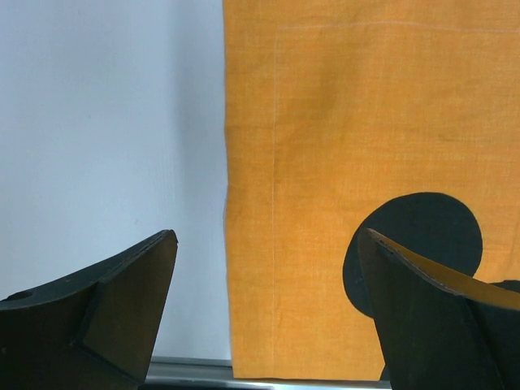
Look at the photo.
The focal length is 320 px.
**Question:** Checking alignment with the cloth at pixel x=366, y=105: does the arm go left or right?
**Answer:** right

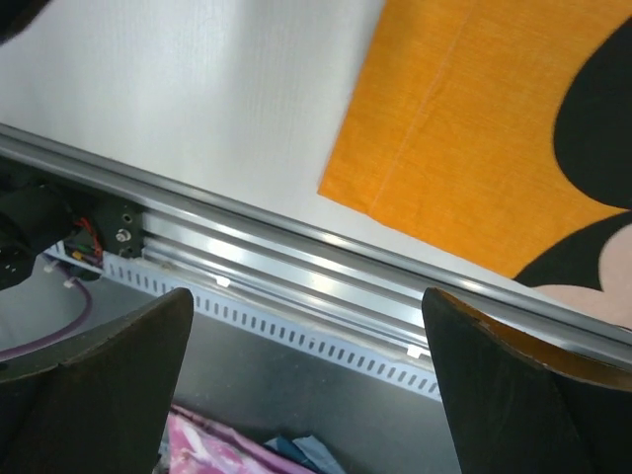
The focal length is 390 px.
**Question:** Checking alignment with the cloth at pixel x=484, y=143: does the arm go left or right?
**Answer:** right

